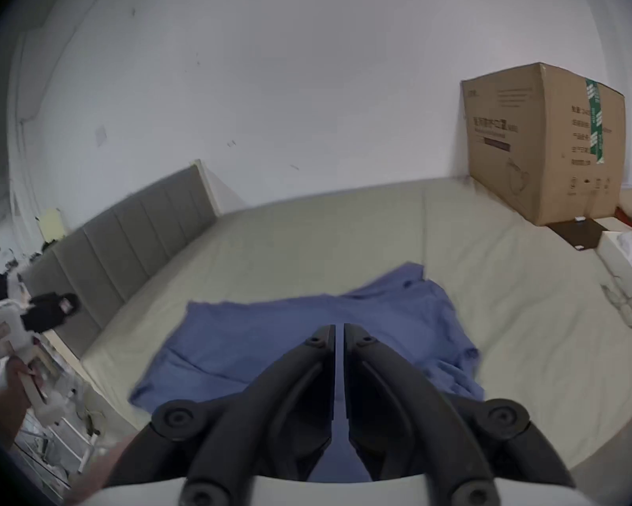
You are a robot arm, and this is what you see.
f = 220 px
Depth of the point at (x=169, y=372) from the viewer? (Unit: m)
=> Roughly 0.379m
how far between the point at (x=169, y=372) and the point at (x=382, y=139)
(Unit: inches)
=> Roughly 47.0in
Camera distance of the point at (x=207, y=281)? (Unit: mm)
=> Roughly 680mm
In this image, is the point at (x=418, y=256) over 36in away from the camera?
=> No
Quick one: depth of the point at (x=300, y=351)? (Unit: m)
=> Roughly 0.087m
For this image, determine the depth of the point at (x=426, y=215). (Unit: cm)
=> Roughly 68.7cm
